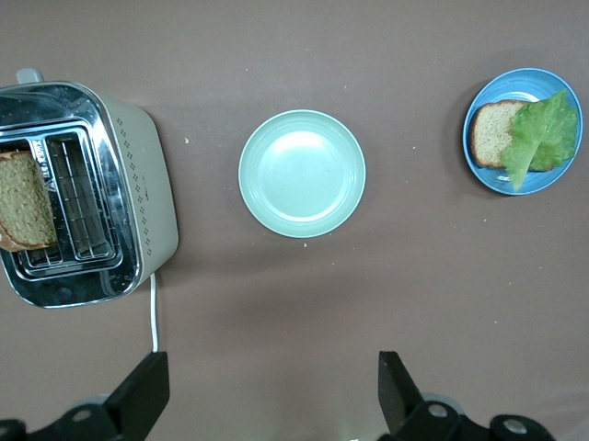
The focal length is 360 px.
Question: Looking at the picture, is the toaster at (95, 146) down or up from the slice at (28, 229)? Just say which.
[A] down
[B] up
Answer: [B] up

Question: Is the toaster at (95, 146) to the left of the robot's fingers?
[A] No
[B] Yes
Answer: [B] Yes

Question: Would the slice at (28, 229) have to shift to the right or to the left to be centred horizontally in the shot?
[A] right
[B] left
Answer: [A] right

